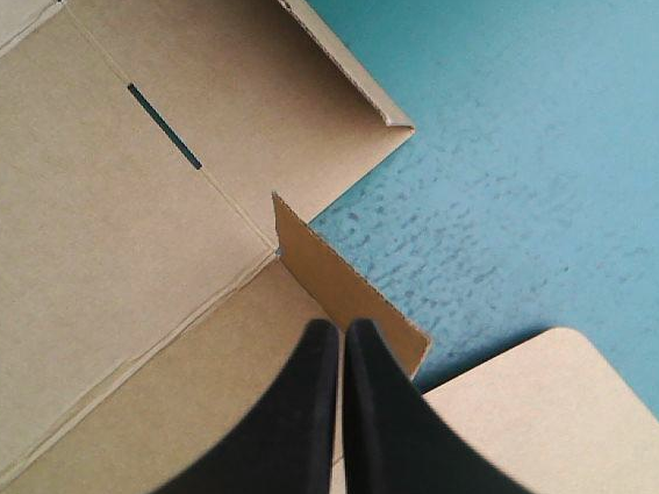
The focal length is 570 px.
Could you estimate how far the point at x=625, y=278 is from the camera? Measure in m.
0.321
i need the depth for the point at x=479, y=61
Measure in m.
0.327
Q: distance between the point at x=29, y=260 and the point at x=248, y=74? Measure in m.
0.149
In this picture, how far from the camera is the point at x=248, y=74? Measure in m.
0.315
Camera-to-point at x=537, y=71 range? Measure in m.
0.330
